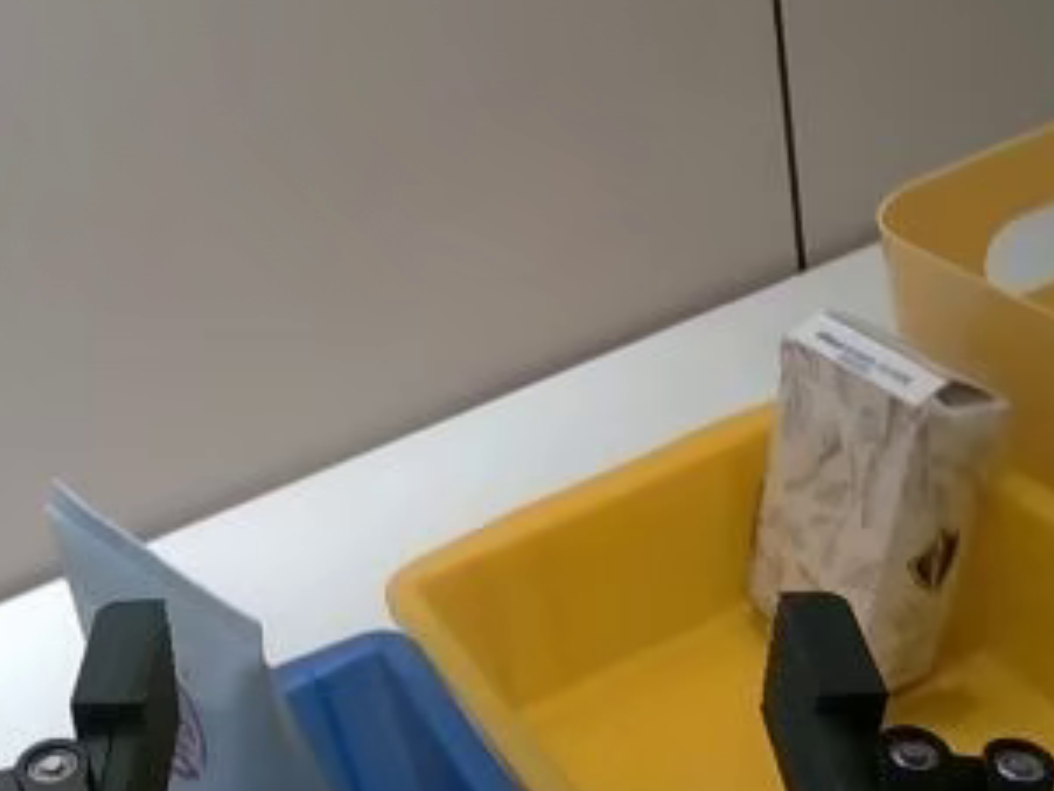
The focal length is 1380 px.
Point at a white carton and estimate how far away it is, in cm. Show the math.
Location: (884, 446)
Endpoints: (767, 469), (964, 533)
Apparent span = √((964 − 767)² + (533 − 469)²) = 207 px
True span ≈ 6.5 cm
Distance = focal length × true span / apparent span = 1380 × 6.5 / 207 = 43.3 cm
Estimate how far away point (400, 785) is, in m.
0.42
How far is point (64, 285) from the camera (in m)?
0.54
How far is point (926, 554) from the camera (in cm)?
40.8
